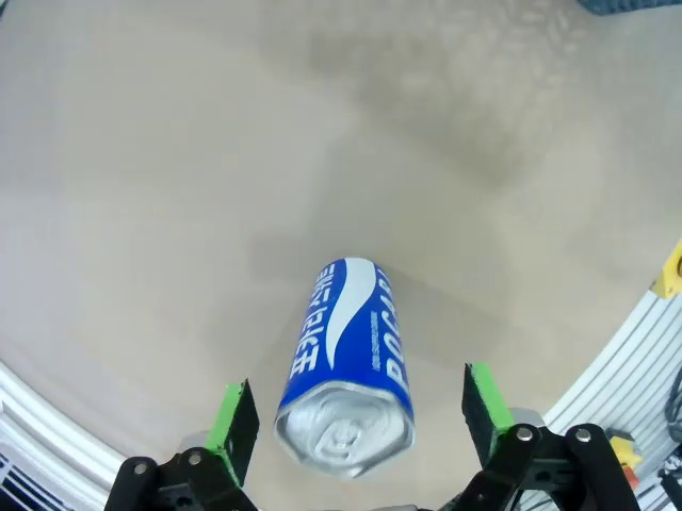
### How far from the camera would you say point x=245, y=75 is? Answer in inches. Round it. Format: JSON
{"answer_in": 8}

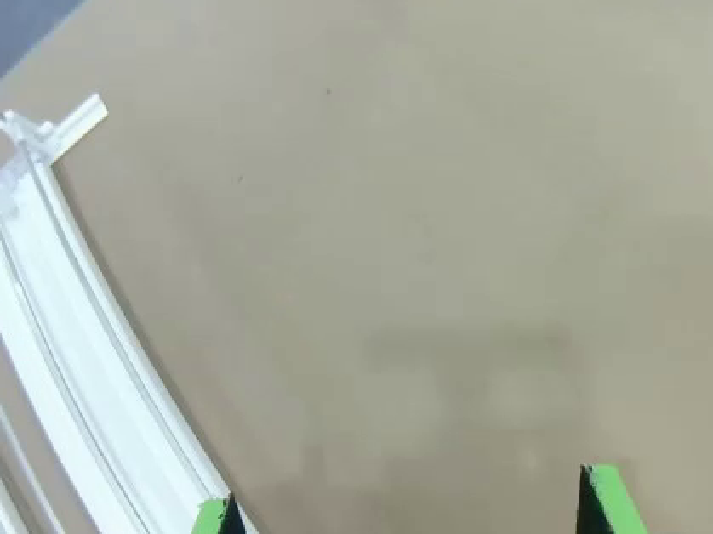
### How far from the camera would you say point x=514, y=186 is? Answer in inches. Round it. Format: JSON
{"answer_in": 10}

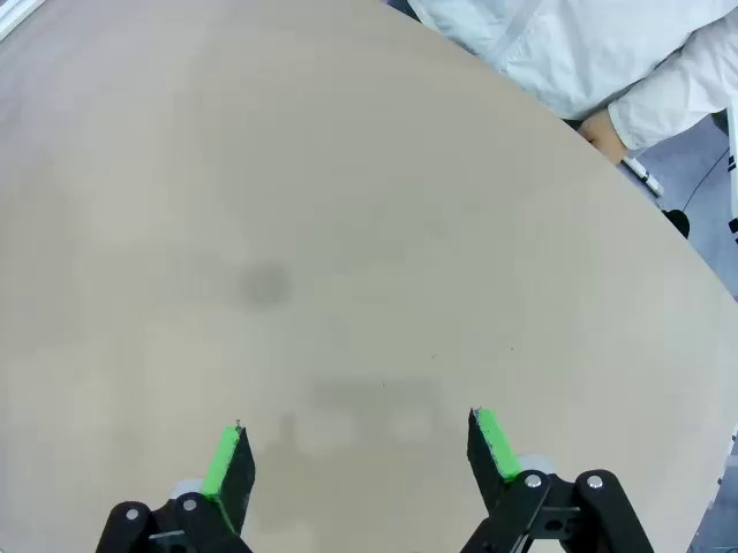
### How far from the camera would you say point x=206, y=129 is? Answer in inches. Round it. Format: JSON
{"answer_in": 11}

